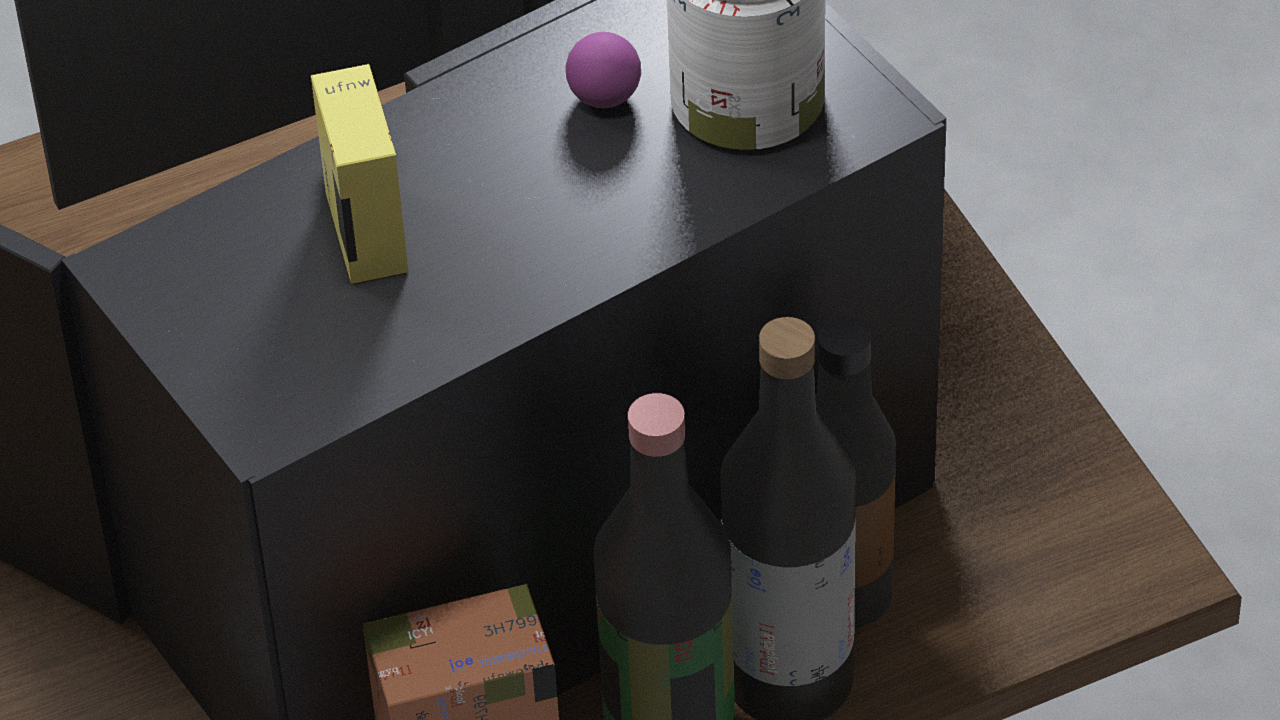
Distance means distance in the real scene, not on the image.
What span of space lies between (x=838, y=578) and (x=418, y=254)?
309mm

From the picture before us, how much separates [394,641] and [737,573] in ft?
0.67

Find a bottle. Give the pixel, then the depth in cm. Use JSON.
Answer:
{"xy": [663, 584], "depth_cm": 228.0}

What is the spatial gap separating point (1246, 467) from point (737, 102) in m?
1.22

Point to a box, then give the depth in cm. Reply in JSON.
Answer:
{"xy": [360, 173], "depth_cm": 221.1}

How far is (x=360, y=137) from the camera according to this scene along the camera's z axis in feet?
7.27

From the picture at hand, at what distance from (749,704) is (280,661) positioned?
12.20 inches

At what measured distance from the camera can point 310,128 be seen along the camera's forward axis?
280.0 cm

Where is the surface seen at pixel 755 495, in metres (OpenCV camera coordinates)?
(0.064, 0.075, 2.317)

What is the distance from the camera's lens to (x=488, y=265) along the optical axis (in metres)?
2.28

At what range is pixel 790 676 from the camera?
7.943 ft

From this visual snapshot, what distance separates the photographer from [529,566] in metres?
2.38

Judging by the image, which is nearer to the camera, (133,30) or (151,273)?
(151,273)

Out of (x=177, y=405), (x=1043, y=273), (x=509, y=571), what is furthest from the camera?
(x=1043, y=273)

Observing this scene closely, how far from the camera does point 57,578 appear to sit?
2529 millimetres

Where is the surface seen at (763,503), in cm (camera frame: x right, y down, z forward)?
(6.8, 8.0, 231.6)

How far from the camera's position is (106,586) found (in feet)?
8.20

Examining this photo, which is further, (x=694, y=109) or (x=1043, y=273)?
(x=1043, y=273)

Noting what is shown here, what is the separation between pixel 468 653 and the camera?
7.543 ft
